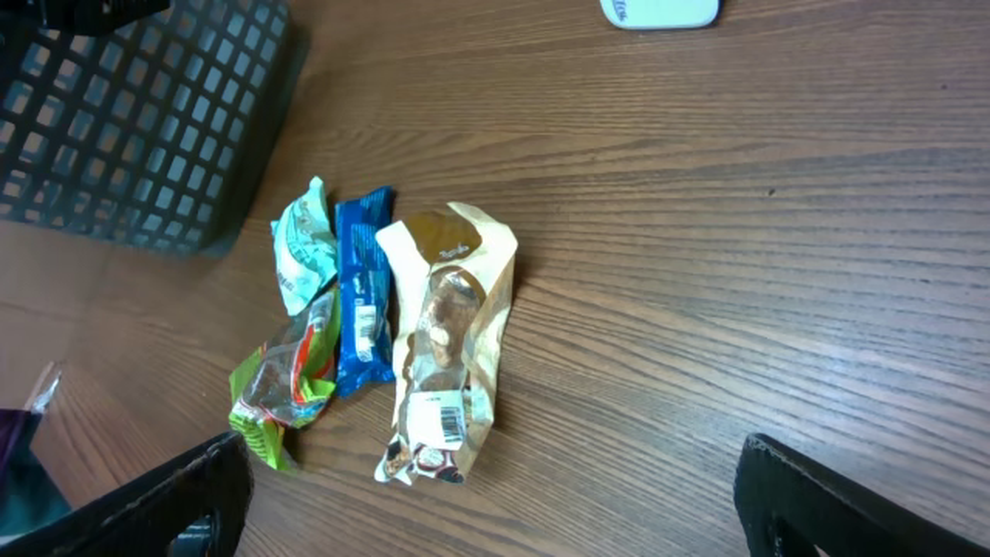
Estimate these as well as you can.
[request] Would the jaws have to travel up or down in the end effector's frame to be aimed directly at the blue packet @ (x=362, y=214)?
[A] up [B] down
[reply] [B]
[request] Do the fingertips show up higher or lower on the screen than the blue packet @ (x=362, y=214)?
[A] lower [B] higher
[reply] [A]
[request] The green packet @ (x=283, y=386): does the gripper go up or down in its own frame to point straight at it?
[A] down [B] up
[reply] [A]
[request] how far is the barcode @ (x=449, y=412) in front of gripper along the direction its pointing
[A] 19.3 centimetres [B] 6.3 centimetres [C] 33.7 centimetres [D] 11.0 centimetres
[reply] [A]
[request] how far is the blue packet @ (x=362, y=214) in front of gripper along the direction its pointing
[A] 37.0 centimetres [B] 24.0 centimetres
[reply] [A]
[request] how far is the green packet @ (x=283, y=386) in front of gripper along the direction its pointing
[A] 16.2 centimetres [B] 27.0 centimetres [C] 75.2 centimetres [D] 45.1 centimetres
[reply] [B]
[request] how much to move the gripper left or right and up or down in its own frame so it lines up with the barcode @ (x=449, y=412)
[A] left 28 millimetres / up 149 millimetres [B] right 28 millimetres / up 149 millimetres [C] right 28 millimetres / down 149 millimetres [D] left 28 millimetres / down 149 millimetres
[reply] [D]
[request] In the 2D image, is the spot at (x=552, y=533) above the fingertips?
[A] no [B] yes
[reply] [A]
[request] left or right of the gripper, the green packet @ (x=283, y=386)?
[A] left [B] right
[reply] [A]
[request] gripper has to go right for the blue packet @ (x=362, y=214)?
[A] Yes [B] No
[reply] [B]
